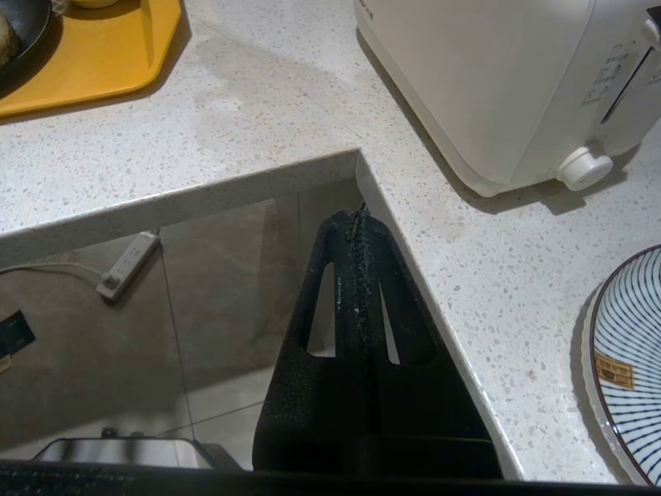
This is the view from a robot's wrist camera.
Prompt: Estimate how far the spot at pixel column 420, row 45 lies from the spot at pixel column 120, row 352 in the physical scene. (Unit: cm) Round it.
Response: 108 centimeters

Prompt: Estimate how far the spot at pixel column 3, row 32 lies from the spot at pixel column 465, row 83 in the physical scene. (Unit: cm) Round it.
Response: 36 centimeters

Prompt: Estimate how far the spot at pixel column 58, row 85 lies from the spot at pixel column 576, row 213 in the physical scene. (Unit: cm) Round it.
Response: 42 centimeters

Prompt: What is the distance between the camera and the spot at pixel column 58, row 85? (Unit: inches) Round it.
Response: 14 inches

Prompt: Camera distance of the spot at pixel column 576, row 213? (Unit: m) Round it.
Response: 0.33 meters

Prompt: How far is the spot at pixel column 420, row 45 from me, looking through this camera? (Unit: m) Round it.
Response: 0.31 meters

